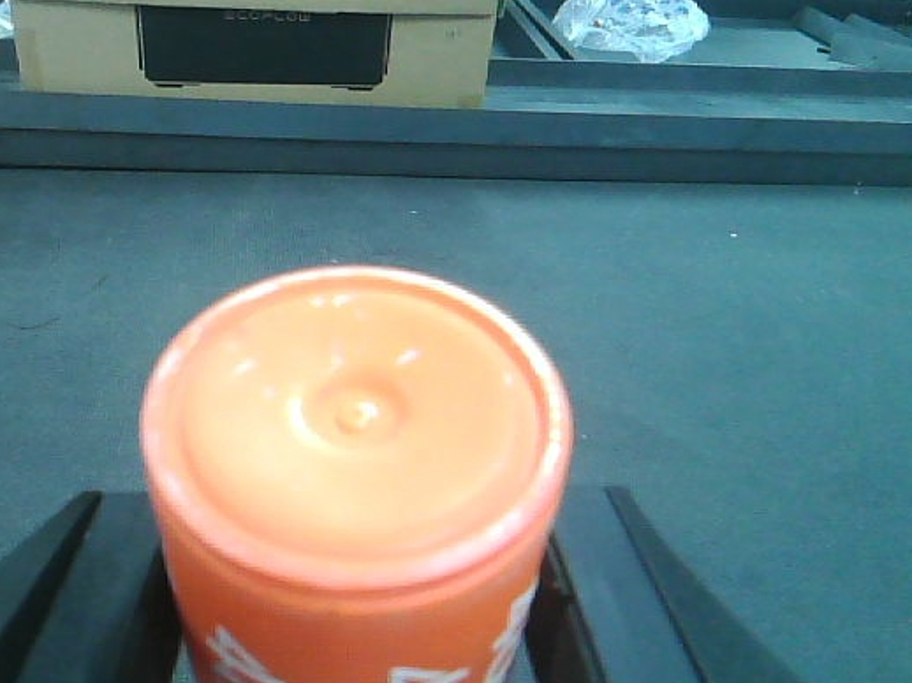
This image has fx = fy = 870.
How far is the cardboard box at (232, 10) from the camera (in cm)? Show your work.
Actual size ≈ 45.9 cm
Endpoints: (14, 10), (495, 10)
Apparent size = 495 − 14 = 481 px
Depth = focal length × actual size ÷ apparent size = 870 × 45.9 ÷ 481 = 83.0 cm
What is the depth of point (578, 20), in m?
1.750
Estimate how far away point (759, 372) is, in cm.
68.9
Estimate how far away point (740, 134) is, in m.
0.955
